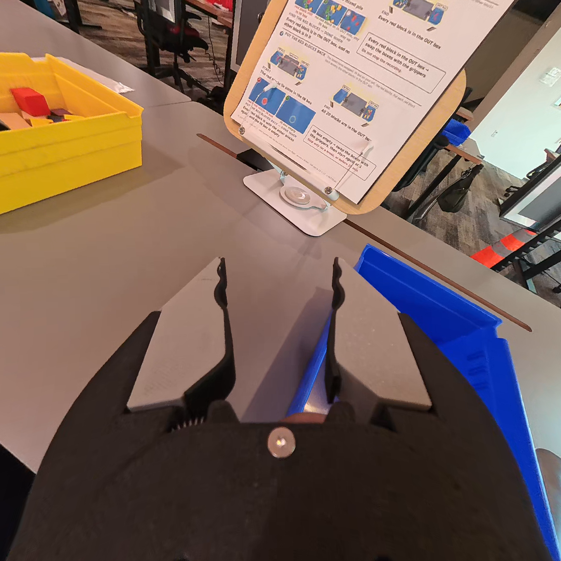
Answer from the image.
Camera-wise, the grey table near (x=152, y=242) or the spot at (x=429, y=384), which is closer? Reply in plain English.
The spot at (x=429, y=384) is nearer the lens.
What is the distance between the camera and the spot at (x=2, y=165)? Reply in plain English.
About 28.5 cm.
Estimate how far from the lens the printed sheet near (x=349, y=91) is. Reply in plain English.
That's 36.0 cm.
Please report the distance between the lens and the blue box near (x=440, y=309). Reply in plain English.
Maybe 35.4 cm.
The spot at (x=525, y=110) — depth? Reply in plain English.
Estimated at 445.1 cm.
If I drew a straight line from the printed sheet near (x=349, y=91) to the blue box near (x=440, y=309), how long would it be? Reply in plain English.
It comes to 36.0 cm.
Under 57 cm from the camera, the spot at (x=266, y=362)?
Yes
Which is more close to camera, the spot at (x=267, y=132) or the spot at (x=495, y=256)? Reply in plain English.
The spot at (x=267, y=132) is the nearer one.
